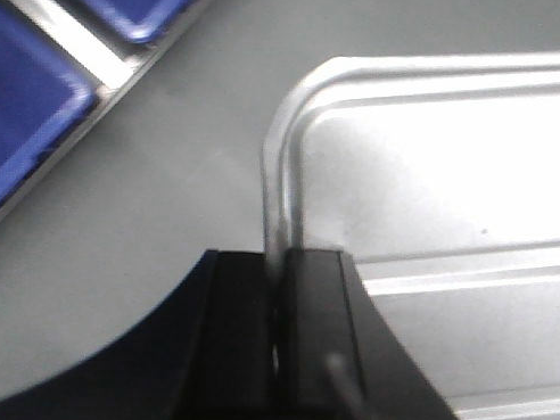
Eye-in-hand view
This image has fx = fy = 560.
> At what distance from the camera does the surface at (66,404) appear, in centimetres? No need to be exact.
6 centimeters.
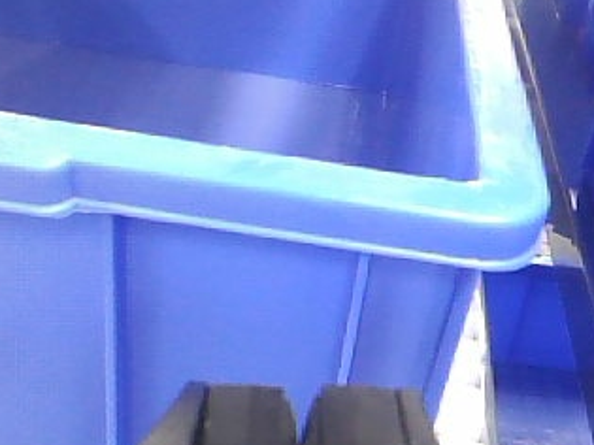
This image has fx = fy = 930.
> At what distance from the camera does the surface at (395,185) appear, in centimetres? No need to be exact.
23 centimeters.
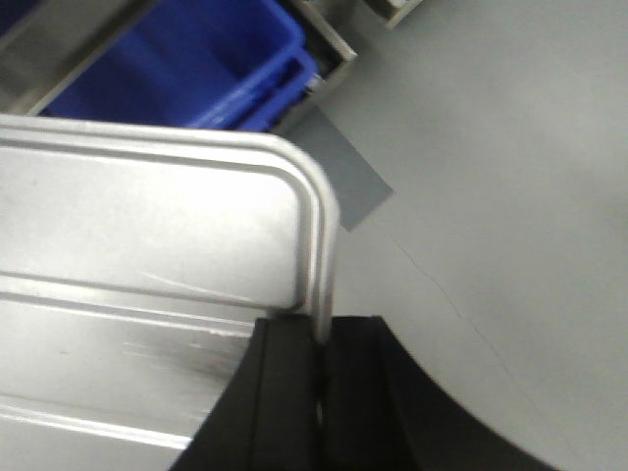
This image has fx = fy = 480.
> At what distance from the camera does the surface at (301,214) appear, in centimetres? No need to be exact.
12 centimeters.
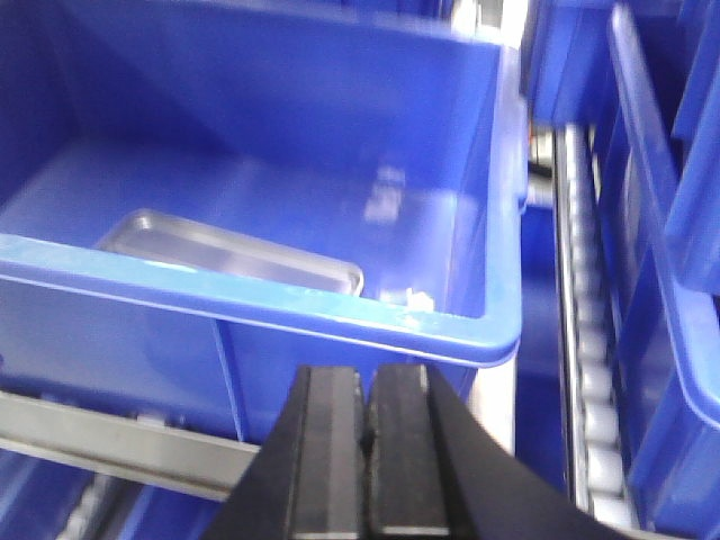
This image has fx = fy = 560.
> At what distance from the camera does the surface at (180,113) appear, in centimetres? No need to be exact.
60 centimeters.
